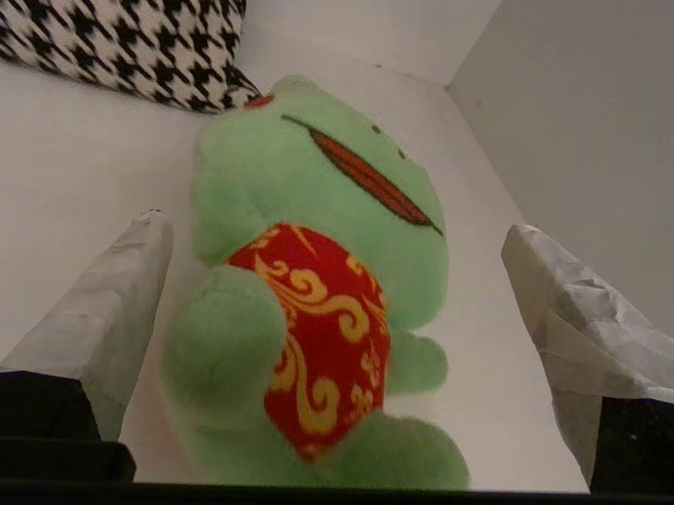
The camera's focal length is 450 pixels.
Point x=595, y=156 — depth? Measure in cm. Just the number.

34.4

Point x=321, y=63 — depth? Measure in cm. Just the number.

46.6

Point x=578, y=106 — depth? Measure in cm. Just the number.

36.6

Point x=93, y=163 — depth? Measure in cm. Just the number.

25.0

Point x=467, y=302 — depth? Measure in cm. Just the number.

30.8

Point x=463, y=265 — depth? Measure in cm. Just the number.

33.6

